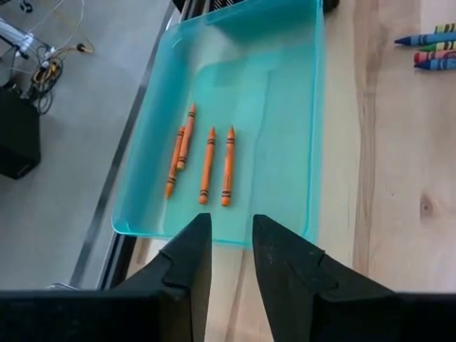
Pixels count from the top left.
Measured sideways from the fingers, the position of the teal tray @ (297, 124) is 0.08 m right.
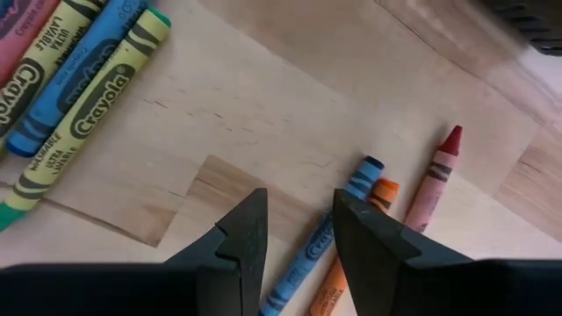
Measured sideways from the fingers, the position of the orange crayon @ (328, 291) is 0.01 m right.
